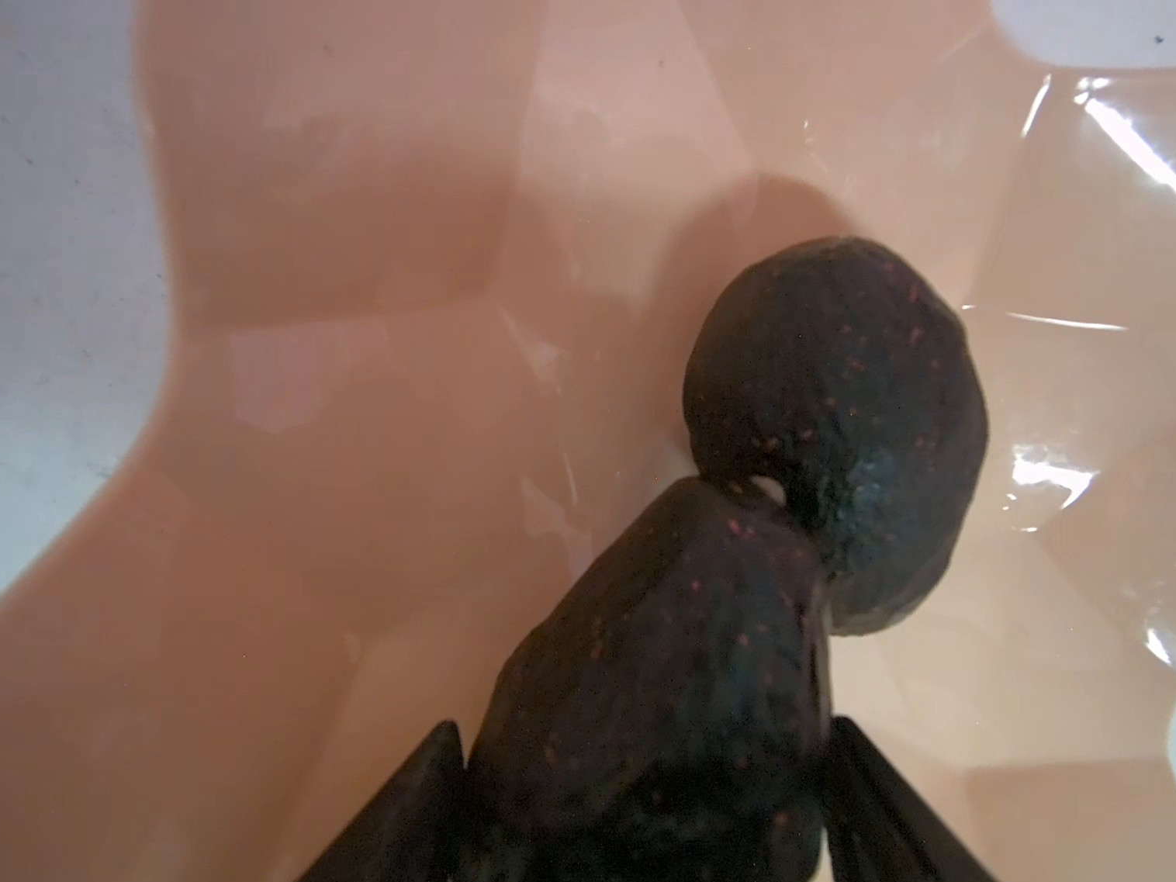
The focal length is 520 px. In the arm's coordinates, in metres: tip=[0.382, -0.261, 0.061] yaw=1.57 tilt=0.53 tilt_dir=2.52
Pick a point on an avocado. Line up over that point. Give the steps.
Avocado: pixel (831, 382)
Where the gripper would land: (632, 759)
Gap right in the picture: about 0.037 m
Gap up in the picture: about 0.064 m
Picture right, in the arm's axes = (cos(yaw), sin(yaw)) = (cos(1.57), sin(1.57)) = (0.001, 1.000)
Picture up, in the arm's axes = (-sin(yaw), cos(yaw)) = (-1.000, 0.001)
Move = gap right * picture right + gap up * picture up = 0.037 * (0.001, 1.000) + 0.064 * (-1.000, 0.001) = (-0.064, 0.037) m
Goal = tip + move = (0.382, -0.261) + (-0.064, 0.037) = (0.318, -0.224) m
Distance to move = sqrt((-0.064)^2 + 0.037^2) = 0.074 m
Lined up before the move (within 0.02 m)? 0.074 >= 0.02, so no
